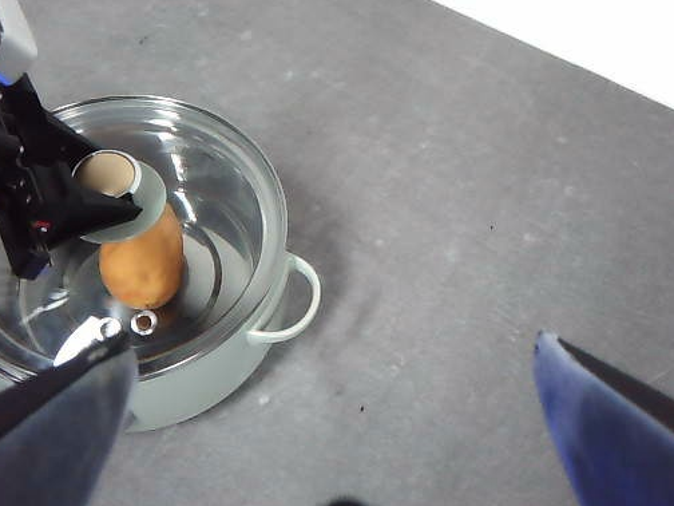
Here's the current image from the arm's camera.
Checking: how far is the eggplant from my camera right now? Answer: There isn't an eggplant in this view.
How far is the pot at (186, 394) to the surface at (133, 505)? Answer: 11.6 centimeters
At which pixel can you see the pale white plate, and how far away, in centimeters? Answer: I don't see the pale white plate anywhere in the frame.
